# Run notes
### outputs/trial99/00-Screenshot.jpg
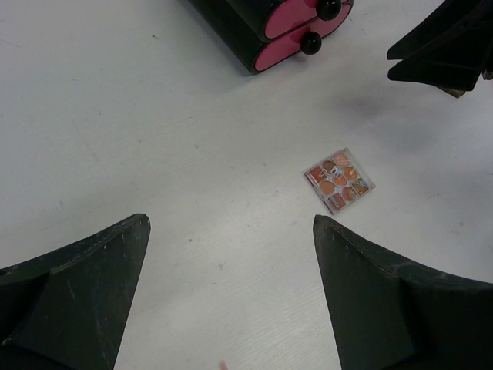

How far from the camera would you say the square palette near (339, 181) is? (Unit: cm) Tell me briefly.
39.3 cm or so.
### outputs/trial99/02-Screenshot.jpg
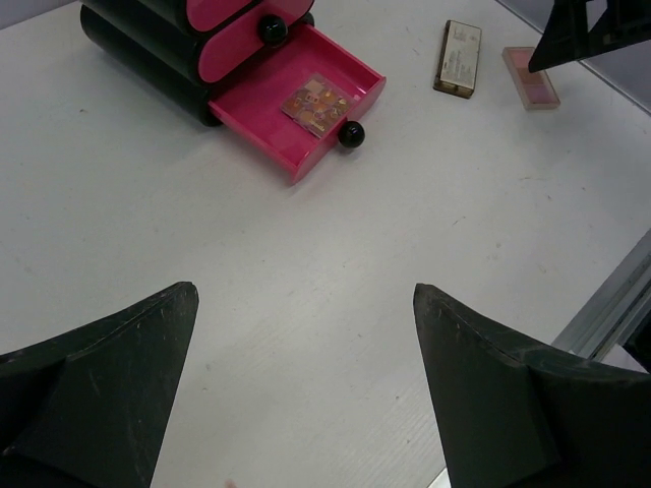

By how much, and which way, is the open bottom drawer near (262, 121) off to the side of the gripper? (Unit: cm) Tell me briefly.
6.1 cm to the left.
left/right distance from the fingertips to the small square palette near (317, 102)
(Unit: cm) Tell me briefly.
From here, 0.3 cm to the right.
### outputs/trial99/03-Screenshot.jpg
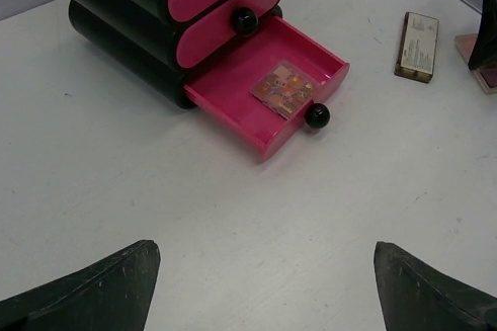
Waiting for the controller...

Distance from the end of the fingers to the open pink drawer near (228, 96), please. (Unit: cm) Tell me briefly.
38.4 cm from the fingertips.
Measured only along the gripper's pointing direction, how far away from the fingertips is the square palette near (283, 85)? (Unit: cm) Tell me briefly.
35.7 cm forward.
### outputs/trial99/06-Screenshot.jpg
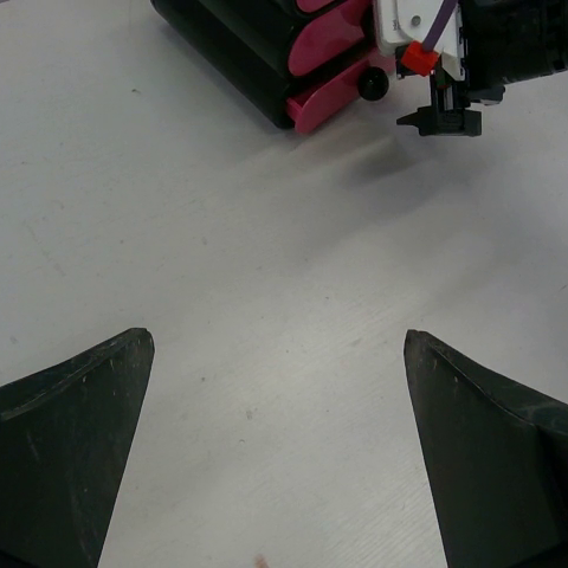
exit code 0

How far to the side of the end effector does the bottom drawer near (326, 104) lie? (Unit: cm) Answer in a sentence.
It comes to 3.4 cm to the right.
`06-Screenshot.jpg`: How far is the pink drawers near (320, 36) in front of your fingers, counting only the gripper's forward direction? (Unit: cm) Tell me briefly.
30.2 cm or so.
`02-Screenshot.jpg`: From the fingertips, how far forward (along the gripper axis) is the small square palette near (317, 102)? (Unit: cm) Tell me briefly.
Something like 35.4 cm.
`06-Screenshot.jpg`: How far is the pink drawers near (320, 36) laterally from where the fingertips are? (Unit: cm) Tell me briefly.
About 2.4 cm to the right, I think.
